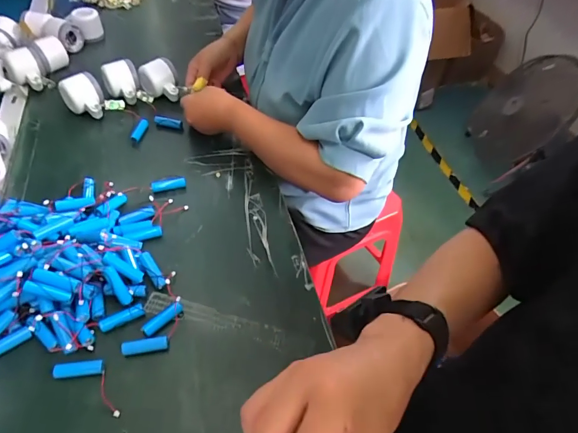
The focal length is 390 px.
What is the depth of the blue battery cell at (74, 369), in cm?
40.7
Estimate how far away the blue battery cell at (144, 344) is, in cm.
42.3
